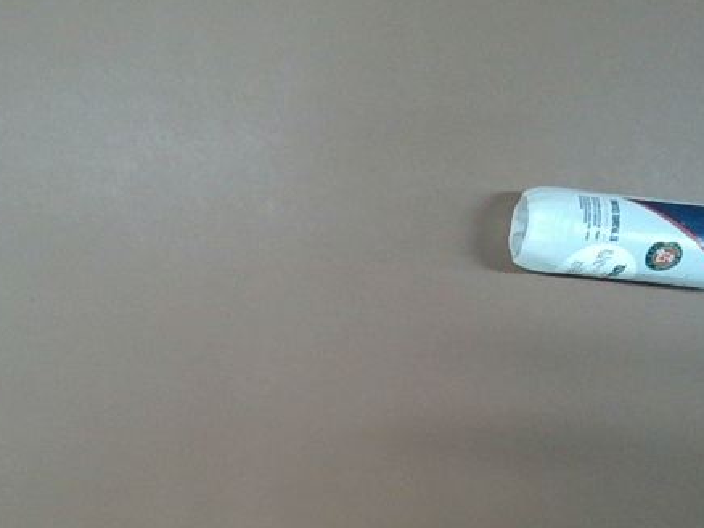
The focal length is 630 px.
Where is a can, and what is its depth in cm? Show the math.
Location: (576, 231)
Opposite edges: (642, 281), (651, 199)
Size in the image = sqrt((651 - 642)**2 + (281 - 199)**2) = 82 px
Actual size ~ 7.0 cm
Distance = focal length * actual size / size in the image = 630 * 7.0 / 82 = 53.8 cm
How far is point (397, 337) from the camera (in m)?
0.631
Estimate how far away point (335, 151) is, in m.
0.598
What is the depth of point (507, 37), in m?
0.568
